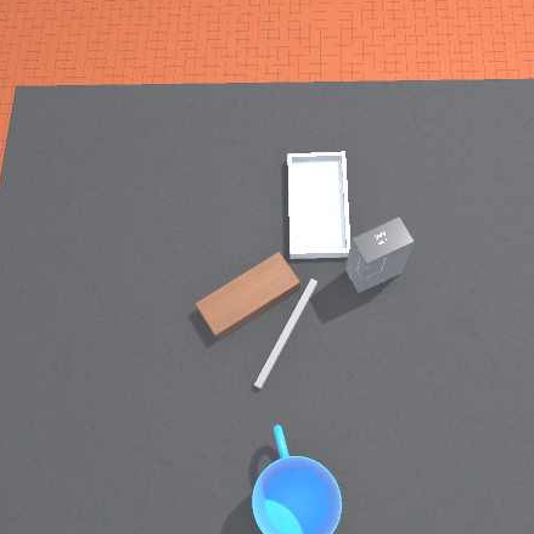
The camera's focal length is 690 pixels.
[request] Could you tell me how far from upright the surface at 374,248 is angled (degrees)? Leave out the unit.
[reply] 90
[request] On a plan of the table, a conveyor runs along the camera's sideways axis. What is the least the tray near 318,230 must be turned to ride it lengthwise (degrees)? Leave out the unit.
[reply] 89
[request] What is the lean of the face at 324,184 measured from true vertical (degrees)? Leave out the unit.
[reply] 90
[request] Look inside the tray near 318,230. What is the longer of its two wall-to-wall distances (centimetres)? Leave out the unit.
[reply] 14
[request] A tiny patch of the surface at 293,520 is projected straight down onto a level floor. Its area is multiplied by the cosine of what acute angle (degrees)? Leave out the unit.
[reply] 0
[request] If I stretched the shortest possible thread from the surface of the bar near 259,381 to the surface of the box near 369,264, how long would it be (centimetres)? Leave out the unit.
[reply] 4
